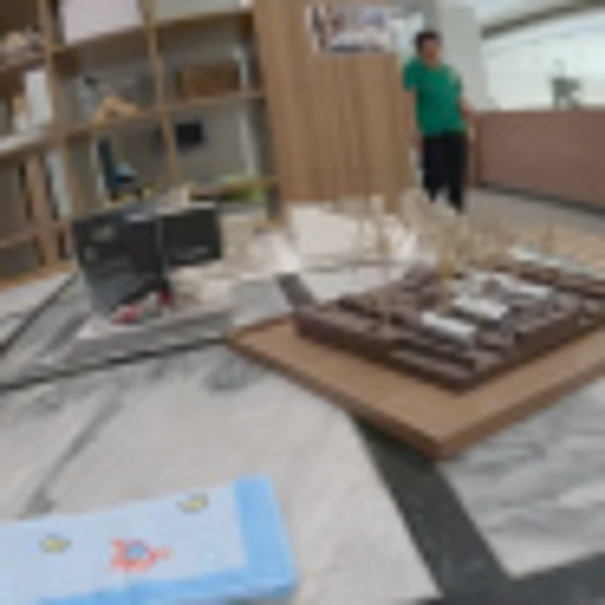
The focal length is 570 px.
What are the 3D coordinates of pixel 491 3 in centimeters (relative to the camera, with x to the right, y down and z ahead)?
(259.6, -445.8, 688.8)

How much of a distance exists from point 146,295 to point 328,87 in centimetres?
216.1

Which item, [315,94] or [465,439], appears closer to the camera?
[465,439]

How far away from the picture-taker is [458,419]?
501 millimetres

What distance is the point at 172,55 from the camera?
3383 millimetres

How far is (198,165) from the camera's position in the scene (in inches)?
317.46

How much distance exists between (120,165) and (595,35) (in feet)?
21.842

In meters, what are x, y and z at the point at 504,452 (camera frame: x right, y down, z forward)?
(0.172, 0.118, 0.449)

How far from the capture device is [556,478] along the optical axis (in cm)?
40.4

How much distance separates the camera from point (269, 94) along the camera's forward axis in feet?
9.261

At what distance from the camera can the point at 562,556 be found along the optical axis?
1.041 ft

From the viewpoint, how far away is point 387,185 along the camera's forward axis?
302.3 centimetres

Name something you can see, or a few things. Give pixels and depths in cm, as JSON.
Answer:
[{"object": "towel", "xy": [126, 569], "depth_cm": 33.3}, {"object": "counter", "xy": [530, 504], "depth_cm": 37.6}]

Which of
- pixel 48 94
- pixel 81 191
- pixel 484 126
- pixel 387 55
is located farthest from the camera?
pixel 484 126

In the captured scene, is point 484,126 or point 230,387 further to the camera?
point 484,126

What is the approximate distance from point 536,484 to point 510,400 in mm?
137

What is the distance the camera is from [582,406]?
51.1cm

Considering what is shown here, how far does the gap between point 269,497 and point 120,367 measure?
0.463 metres
